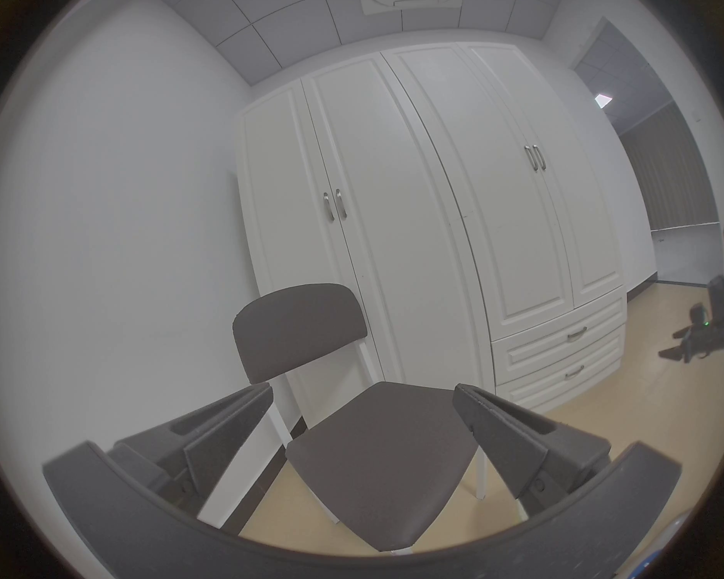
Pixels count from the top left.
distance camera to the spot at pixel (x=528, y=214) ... 559 millimeters.
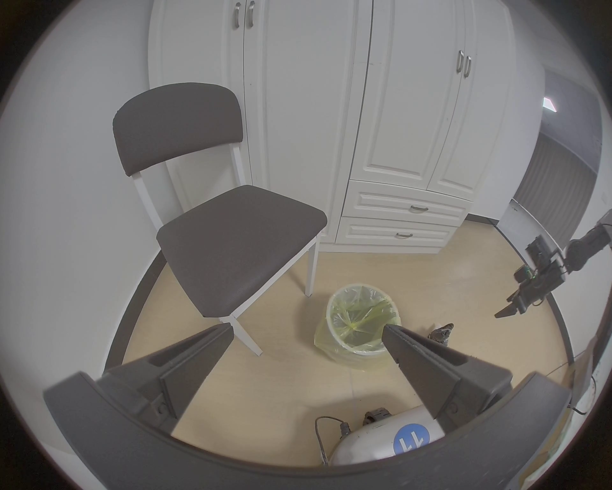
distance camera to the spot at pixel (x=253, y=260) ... 320 millimeters.
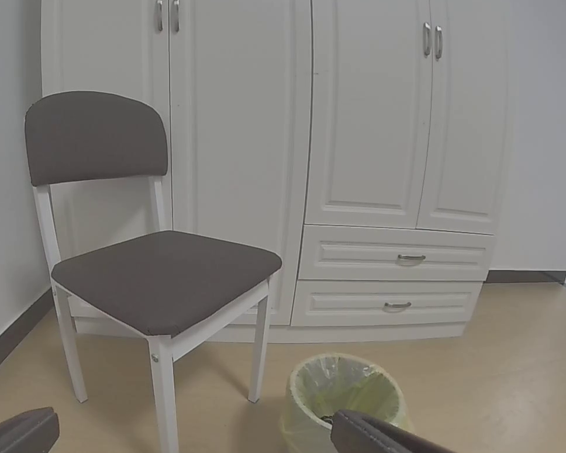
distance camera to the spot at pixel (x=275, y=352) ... 1020 millimeters.
